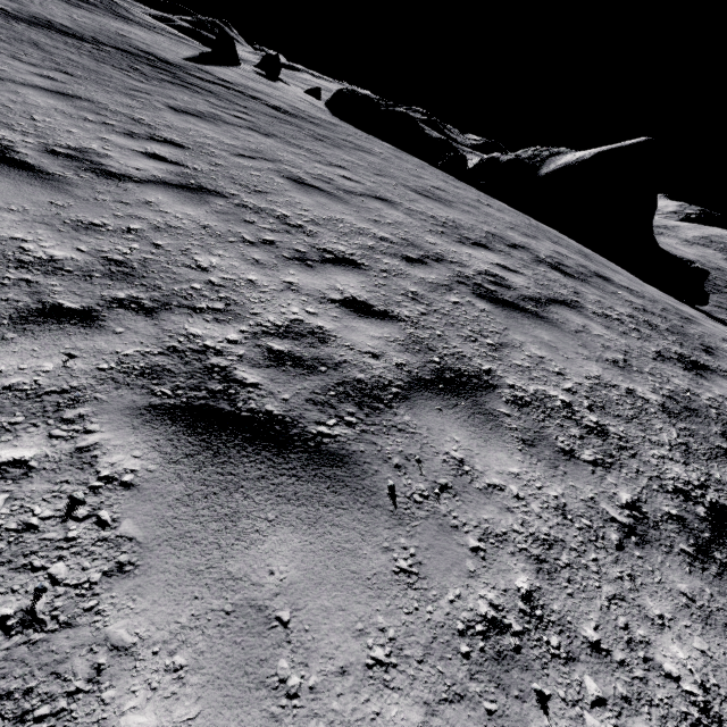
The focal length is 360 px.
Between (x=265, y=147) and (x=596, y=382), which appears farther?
(x=265, y=147)

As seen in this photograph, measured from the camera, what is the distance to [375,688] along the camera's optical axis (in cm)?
130

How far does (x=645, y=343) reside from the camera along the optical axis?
568cm

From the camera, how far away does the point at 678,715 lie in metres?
1.56

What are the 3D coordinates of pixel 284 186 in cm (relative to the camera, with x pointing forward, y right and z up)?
(604, -131, 293)

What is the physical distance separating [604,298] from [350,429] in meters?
7.28

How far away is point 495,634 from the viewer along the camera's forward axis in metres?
1.58

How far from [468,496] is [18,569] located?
2005mm

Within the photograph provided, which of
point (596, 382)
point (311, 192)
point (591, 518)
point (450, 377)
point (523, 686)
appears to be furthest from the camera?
point (311, 192)

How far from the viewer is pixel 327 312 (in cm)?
329

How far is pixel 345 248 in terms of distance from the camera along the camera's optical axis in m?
4.72

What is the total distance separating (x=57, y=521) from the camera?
1.38 m

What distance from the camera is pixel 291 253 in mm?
4055

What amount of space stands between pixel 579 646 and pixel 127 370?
266cm

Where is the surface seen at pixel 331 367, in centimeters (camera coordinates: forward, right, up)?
(269, -24, -3)

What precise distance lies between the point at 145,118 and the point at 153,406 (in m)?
7.29

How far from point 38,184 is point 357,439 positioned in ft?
13.0

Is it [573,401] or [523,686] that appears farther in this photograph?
[573,401]

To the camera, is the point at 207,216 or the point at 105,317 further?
the point at 207,216

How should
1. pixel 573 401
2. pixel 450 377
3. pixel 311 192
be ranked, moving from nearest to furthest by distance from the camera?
pixel 450 377, pixel 573 401, pixel 311 192

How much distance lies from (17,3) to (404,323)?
2001 centimetres

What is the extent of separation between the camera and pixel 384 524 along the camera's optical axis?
5.98 ft

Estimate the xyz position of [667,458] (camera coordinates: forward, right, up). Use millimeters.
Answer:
(3162, 2643, -825)
